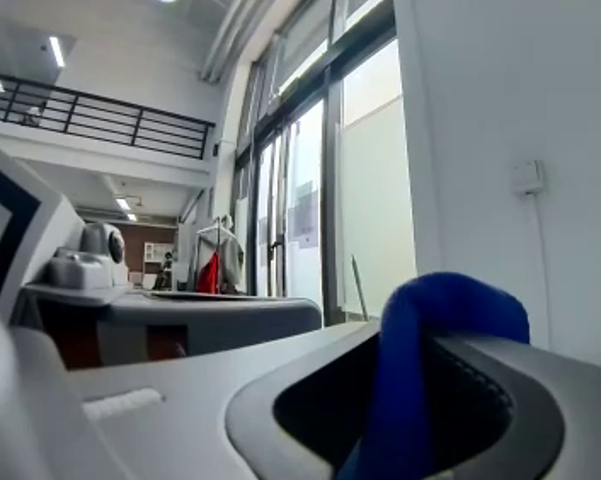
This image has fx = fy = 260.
Which is further off, the spot at pixel <239, 28> or the spot at pixel <300, 45>?
A. the spot at pixel <300, 45>
B. the spot at pixel <239, 28>

B

What's the distance to the spot at pixel <543, 160> from the camera position?
A. 0.62 meters
B. 0.38 meters

B

Between the spot at pixel <242, 94> and the spot at pixel <586, 75>, what's closest to the camera?
A. the spot at pixel <242, 94>
B. the spot at pixel <586, 75>

B

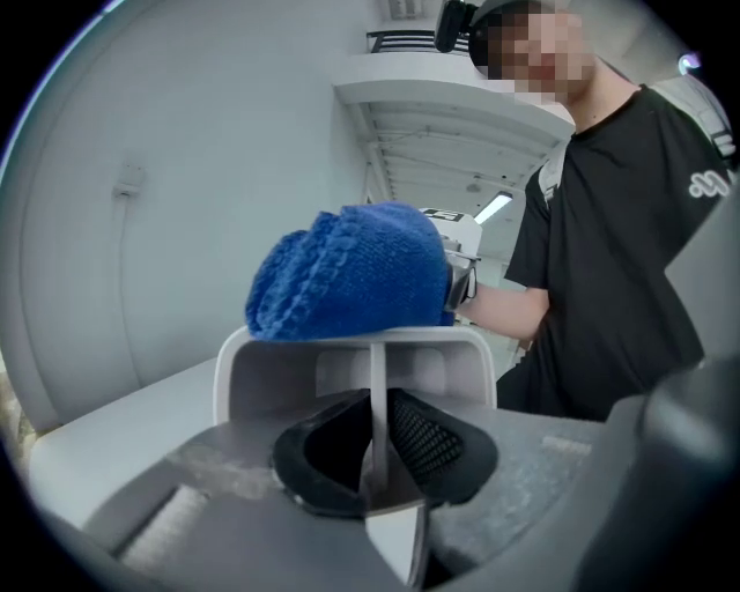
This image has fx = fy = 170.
Which is further off, the spot at pixel <242, 198> or the spot at pixel <394, 185>?
A. the spot at pixel <394, 185>
B. the spot at pixel <242, 198>

A

What's the distance to the spot at pixel <239, 178> from the camera position?
A. 0.23 meters
B. 0.48 meters

B

Between the spot at pixel <330, 211> and the spot at pixel <387, 192>, what's closest to the camera?
A. the spot at pixel <330, 211>
B. the spot at pixel <387, 192>

A

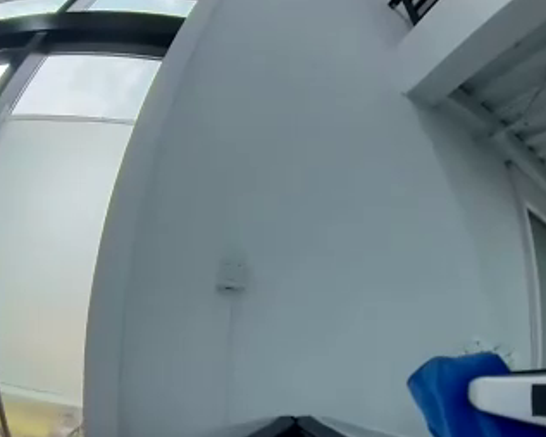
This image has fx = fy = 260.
Which is further off, the spot at pixel <446, 198> or the spot at pixel <259, 233>?
A. the spot at pixel <446, 198>
B. the spot at pixel <259, 233>

A

What's the distance to the spot at pixel <428, 64> from the camera position?
A. 4.13 meters
B. 7.91 meters
C. 2.16 meters
D. 1.13 meters

D

Between the spot at pixel <412, 436> and the spot at pixel <428, 258>, what's closest to the camera?
A. the spot at pixel <412, 436>
B. the spot at pixel <428, 258>

A

